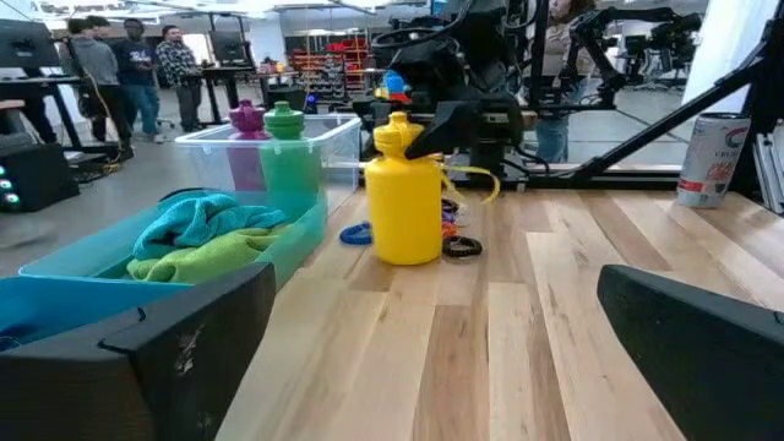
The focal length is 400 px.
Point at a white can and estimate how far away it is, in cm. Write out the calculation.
Location: (709, 159)
Edge pixels: (698, 207), (725, 113)
Size in the image = sqrt((725 - 698)^2 + (207 - 113)^2) = 98 px
Actual size: about 15.0 cm
Depth = focal length * actual size / size in the image = 400 * 15.0 / 98 = 61.2 cm
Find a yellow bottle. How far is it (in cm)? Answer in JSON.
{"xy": [402, 201], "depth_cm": 46.0}
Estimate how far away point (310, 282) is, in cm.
47.3
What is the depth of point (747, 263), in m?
0.480
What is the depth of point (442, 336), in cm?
37.4
